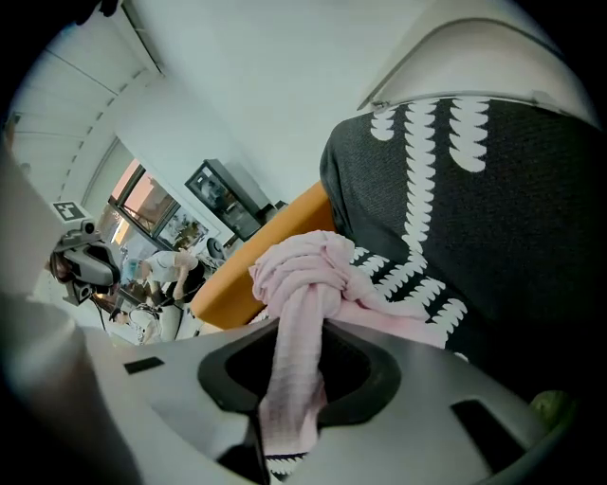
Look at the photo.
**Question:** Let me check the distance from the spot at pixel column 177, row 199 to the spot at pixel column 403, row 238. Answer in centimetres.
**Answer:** Approximately 214.8 cm.

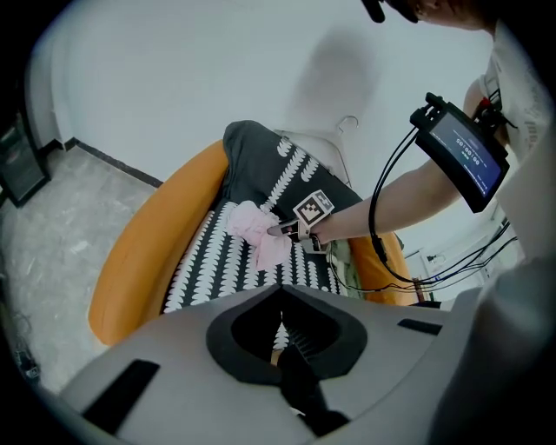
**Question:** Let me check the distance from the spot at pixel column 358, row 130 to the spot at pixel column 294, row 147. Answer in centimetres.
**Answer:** Approximately 26.5 cm.

